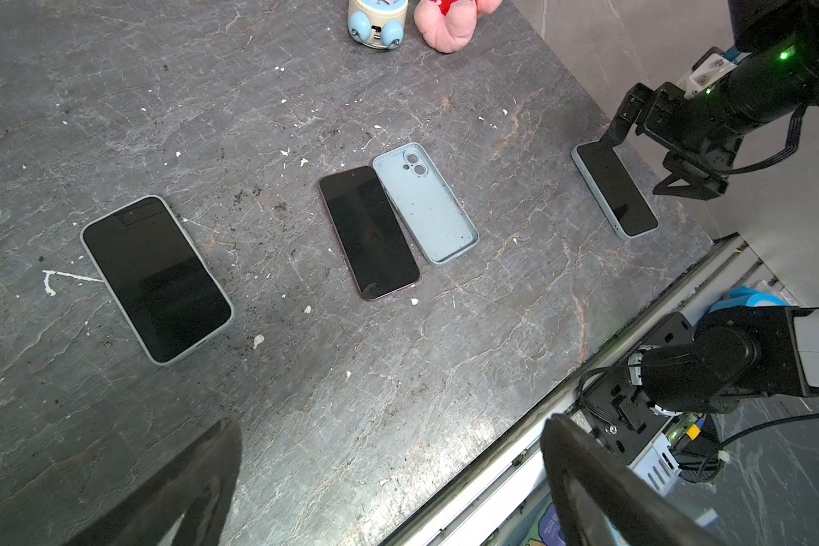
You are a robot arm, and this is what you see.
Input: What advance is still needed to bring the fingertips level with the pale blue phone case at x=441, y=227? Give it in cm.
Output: 29.3 centimeters
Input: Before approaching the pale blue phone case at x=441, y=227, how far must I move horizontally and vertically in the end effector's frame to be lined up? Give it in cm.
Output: Right: 6.3 centimeters, then down: 4.5 centimeters
